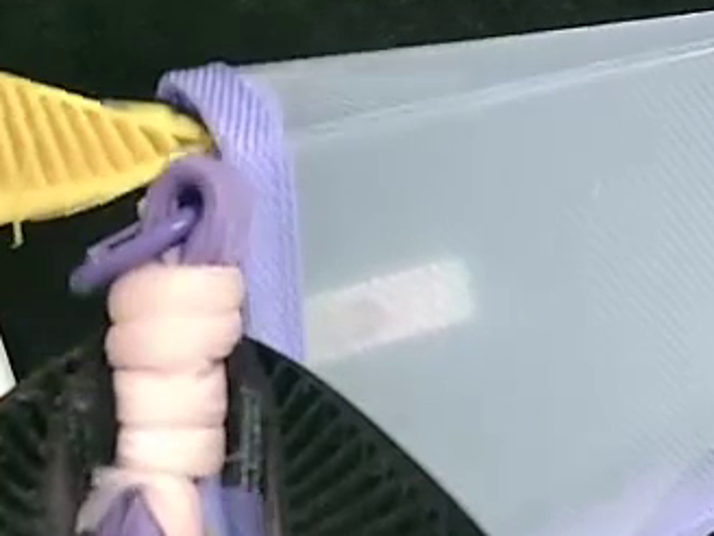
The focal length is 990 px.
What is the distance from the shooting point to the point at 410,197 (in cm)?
25.4

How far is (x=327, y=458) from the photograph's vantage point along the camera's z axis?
0.361ft

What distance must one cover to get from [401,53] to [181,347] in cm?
14.9

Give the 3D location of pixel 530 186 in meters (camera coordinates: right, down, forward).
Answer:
(0.044, -0.021, 0.265)

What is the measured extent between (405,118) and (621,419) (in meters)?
0.102

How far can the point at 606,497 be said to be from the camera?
281 millimetres

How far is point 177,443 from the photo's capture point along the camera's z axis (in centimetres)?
11.7

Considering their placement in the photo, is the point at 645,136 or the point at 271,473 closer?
the point at 271,473

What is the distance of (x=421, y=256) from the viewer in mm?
257

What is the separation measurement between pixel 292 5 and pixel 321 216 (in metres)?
0.052

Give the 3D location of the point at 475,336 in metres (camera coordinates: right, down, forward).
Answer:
(0.031, 0.018, 0.265)

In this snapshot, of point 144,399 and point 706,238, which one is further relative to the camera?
point 706,238

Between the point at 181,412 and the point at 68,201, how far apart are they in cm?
3.6

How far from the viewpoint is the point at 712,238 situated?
0.282m

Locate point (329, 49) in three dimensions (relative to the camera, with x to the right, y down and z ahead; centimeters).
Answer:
(-0.7, -5.4, 24.3)

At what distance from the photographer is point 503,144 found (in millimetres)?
261

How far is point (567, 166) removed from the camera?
267 mm

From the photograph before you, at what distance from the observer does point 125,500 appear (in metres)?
0.114

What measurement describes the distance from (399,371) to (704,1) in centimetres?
12.6

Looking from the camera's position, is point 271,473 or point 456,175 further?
point 456,175
